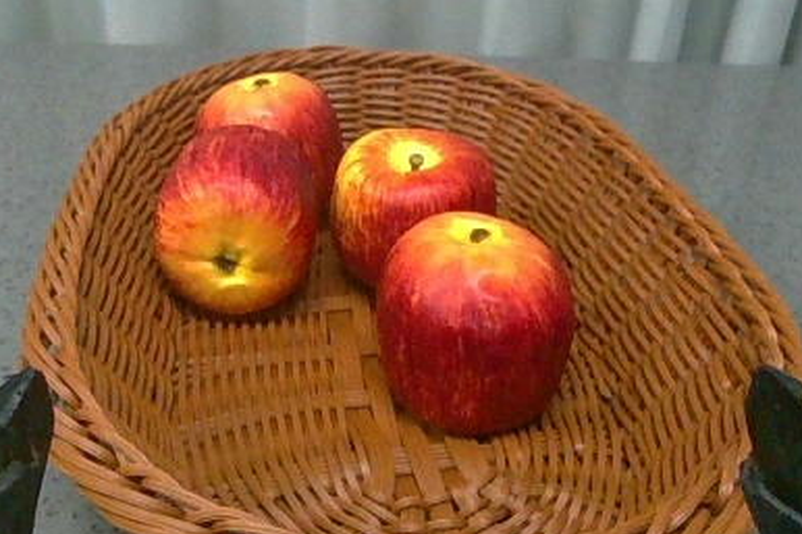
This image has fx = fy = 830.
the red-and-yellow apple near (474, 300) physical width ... 7 centimetres
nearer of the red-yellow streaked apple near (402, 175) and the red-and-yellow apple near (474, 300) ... the red-and-yellow apple
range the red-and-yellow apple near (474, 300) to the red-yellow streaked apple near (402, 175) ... 8 centimetres
